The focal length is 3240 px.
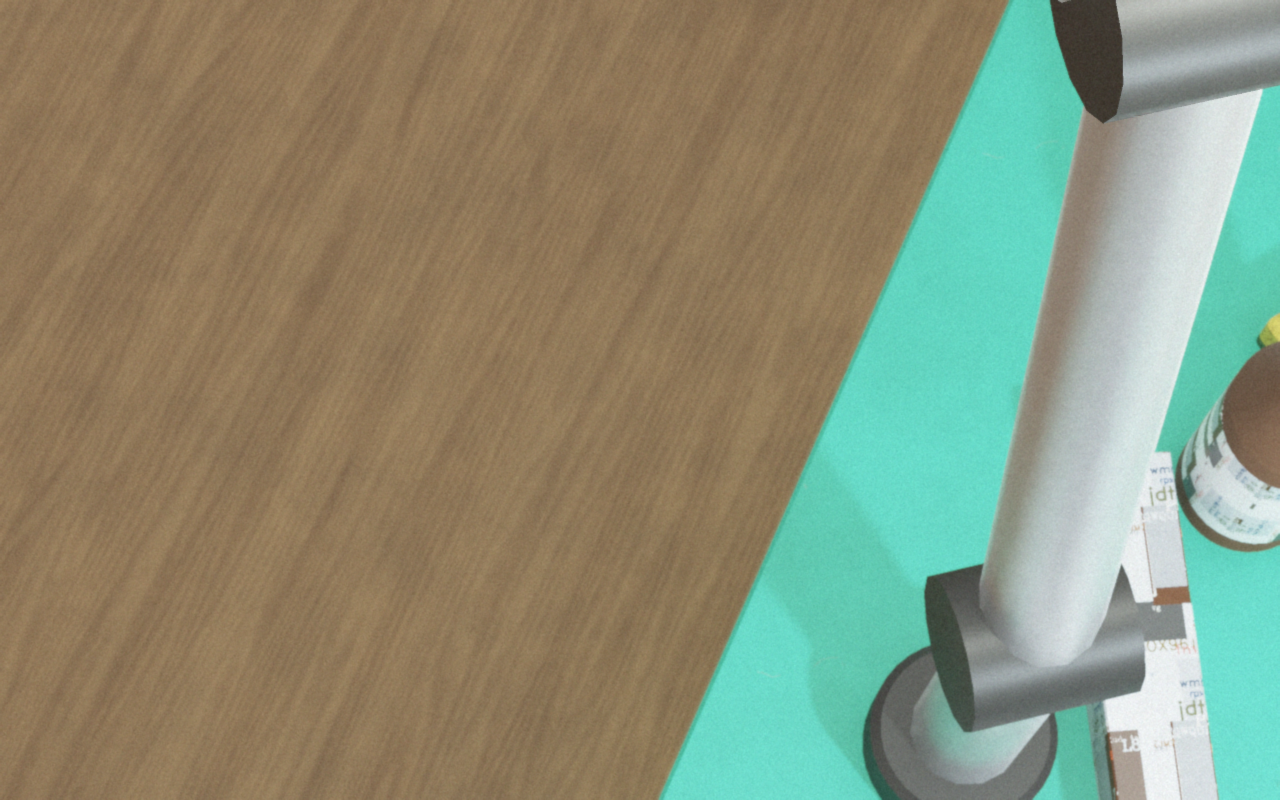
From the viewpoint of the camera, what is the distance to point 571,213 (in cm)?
238.4

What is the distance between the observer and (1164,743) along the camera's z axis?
4.473 ft

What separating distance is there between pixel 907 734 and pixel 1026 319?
21.2 cm

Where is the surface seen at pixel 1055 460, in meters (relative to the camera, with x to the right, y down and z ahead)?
(0.135, 0.020, 1.051)

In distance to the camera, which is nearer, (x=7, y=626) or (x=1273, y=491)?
(x=1273, y=491)

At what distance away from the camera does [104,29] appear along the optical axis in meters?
2.41

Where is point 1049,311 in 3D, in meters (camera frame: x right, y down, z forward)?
(0.126, -0.027, 0.996)

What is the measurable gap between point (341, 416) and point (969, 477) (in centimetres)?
96.1

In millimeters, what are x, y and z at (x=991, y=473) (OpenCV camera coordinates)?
(156, 33, 1435)

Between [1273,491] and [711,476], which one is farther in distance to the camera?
[711,476]

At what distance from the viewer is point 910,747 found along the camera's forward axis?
1.36 meters

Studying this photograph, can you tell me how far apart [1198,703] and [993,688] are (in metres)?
0.22

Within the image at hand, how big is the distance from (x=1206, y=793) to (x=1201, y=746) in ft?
0.07

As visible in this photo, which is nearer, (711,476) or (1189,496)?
(1189,496)

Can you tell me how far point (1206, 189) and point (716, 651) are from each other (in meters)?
1.40

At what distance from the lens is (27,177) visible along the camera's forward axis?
236.8 cm

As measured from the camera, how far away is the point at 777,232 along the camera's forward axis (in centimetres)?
238.9

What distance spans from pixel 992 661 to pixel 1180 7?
394 mm

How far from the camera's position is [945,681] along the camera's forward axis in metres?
1.22

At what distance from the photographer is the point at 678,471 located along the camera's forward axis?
2.33m

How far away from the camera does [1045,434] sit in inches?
41.08
